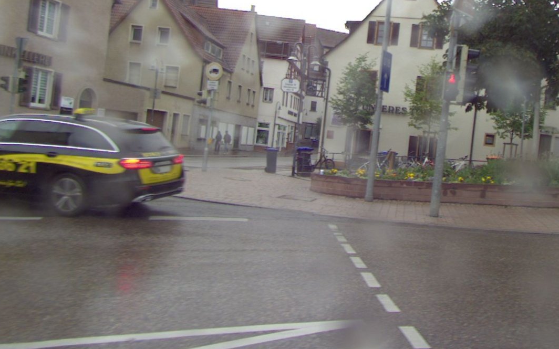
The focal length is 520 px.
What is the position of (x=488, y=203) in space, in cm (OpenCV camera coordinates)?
(474, 63, 1143)

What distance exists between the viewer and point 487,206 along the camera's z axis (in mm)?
11019

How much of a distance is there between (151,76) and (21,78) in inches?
732

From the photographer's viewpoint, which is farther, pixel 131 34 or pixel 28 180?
pixel 131 34

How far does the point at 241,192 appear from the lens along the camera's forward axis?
1150cm

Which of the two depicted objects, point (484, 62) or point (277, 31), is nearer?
point (484, 62)

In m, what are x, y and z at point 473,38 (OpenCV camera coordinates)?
(6.04, -4.06, 15.39)

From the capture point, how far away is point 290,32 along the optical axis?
56.8 meters

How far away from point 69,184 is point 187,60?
31397 mm

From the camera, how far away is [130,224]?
771 centimetres

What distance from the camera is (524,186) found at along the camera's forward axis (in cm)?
1153

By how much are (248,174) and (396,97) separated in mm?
15193

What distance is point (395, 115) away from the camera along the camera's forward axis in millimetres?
29051

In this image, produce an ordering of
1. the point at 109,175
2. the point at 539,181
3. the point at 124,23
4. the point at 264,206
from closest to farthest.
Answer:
the point at 109,175 → the point at 264,206 → the point at 539,181 → the point at 124,23

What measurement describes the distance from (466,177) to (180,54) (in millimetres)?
29443

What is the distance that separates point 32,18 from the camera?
2376 centimetres

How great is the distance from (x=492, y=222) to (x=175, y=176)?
5.71 m

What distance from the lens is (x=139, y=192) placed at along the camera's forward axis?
25.1 ft

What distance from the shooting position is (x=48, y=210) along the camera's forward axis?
826 centimetres

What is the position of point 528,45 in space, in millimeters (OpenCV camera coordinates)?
(7301, -3629, 14442)

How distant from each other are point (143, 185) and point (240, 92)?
4096 centimetres

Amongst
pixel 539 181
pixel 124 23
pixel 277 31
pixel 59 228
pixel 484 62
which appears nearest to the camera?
pixel 59 228

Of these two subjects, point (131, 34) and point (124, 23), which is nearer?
point (124, 23)
